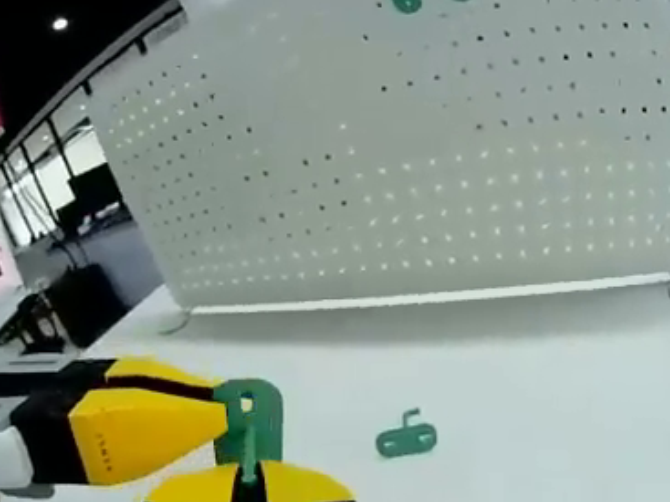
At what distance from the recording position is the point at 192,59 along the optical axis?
0.373 m

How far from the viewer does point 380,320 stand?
422 mm

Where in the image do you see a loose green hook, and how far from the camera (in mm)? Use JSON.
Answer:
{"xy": [404, 435], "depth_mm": 246}

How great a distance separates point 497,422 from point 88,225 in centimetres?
288.9

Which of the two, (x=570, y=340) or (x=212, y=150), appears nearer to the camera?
(x=570, y=340)

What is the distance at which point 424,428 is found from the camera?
0.805ft

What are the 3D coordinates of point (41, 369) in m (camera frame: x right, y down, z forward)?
(-0.113, 0.046, 0.114)

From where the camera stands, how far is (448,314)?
0.394m

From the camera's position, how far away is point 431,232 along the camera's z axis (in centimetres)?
39.0

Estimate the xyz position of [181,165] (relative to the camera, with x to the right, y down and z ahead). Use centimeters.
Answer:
(-18.6, -11.0, 44.5)

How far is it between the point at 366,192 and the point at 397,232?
0.053 meters

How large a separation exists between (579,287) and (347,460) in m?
0.300

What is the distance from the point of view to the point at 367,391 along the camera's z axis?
323 millimetres

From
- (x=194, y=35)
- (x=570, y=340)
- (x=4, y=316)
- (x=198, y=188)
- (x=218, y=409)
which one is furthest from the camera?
(x=4, y=316)

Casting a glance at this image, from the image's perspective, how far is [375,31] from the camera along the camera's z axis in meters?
0.313

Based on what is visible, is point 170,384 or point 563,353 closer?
point 170,384

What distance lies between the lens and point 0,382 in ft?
0.332

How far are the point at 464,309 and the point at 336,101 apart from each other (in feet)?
0.808

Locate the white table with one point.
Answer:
(608,435)

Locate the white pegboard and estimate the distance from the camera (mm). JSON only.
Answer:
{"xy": [426, 145], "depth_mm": 351}
